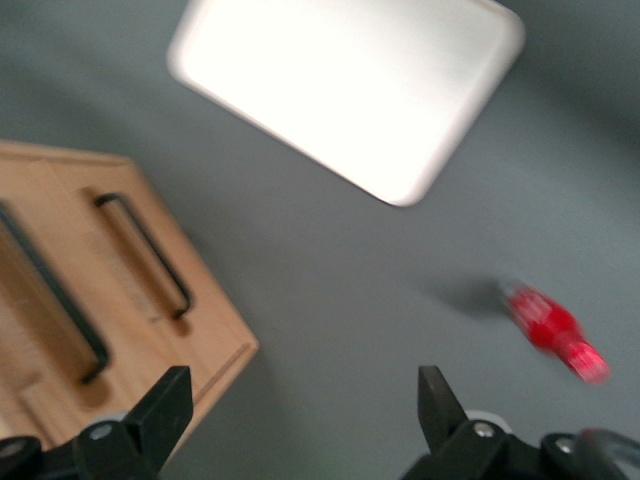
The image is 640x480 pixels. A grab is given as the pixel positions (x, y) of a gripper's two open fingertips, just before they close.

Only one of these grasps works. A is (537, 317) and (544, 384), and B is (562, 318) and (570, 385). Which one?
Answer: B

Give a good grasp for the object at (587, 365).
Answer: [[550, 379], [589, 319]]

